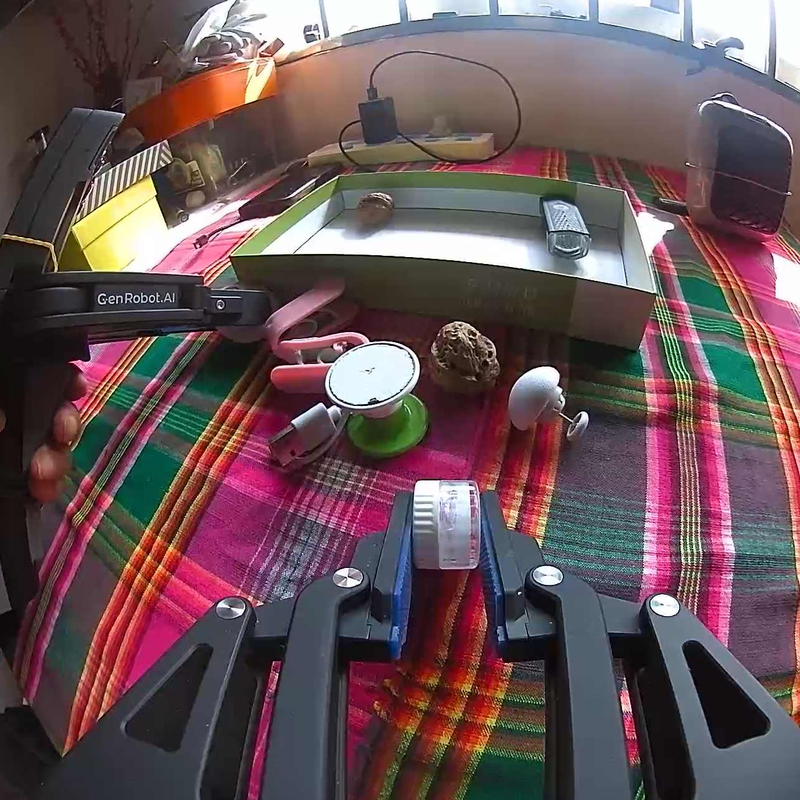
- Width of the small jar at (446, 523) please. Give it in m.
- Roughly 0.019 metres.
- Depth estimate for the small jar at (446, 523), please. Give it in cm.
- The camera is 10.2 centimetres from the small jar at (446, 523).
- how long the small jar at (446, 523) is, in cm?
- 2.7 centimetres or so.
